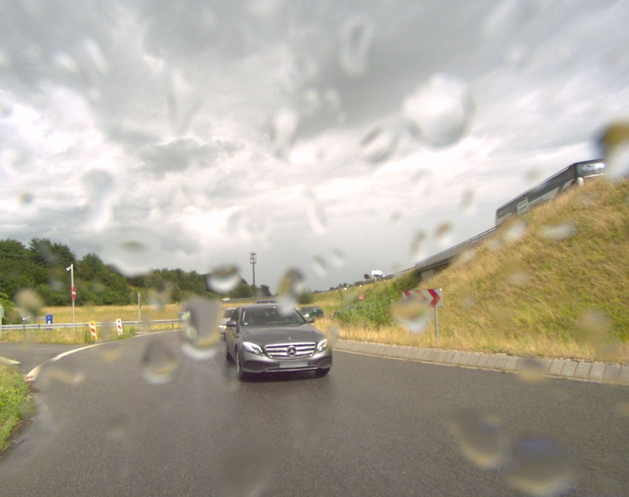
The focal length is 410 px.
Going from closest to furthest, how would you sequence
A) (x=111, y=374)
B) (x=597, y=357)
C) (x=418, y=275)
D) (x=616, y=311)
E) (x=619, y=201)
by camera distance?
1. (x=111, y=374)
2. (x=597, y=357)
3. (x=616, y=311)
4. (x=619, y=201)
5. (x=418, y=275)

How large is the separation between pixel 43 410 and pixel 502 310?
13.0m

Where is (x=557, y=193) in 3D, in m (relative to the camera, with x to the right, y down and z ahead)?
(16.48, -3.49, 33.47)

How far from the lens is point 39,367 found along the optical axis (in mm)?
9729

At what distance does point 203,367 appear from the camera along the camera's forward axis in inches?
382

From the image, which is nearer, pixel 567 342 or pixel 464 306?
pixel 567 342

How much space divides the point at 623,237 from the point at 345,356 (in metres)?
9.22

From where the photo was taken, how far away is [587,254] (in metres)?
14.5

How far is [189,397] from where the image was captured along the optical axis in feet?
21.8

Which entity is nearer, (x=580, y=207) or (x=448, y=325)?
(x=448, y=325)

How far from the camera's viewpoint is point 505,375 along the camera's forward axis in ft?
26.7

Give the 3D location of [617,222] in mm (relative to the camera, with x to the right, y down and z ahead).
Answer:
(9104, -589, 14931)

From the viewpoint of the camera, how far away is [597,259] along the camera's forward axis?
14.0m

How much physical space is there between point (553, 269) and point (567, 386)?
26.0 ft

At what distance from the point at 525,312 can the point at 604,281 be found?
210cm

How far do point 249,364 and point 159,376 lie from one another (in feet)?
9.07

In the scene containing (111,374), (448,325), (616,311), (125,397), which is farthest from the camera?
(448,325)

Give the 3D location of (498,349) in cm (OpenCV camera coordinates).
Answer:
(392, 229, 965)

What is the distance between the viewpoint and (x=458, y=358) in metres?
9.46

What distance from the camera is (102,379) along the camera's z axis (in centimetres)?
817

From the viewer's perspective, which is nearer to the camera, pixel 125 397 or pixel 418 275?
pixel 125 397

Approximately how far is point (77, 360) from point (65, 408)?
6303 millimetres

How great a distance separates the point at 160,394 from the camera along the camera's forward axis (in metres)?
6.86
